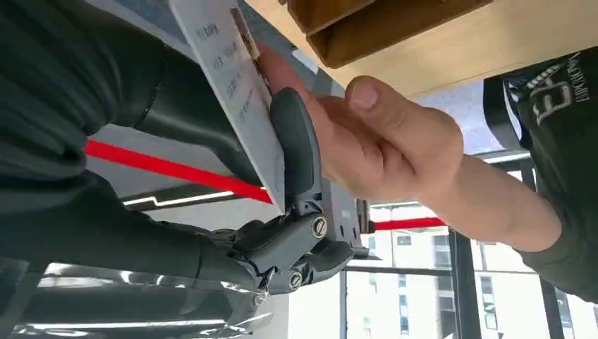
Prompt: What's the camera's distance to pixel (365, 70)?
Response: About 19.3 inches

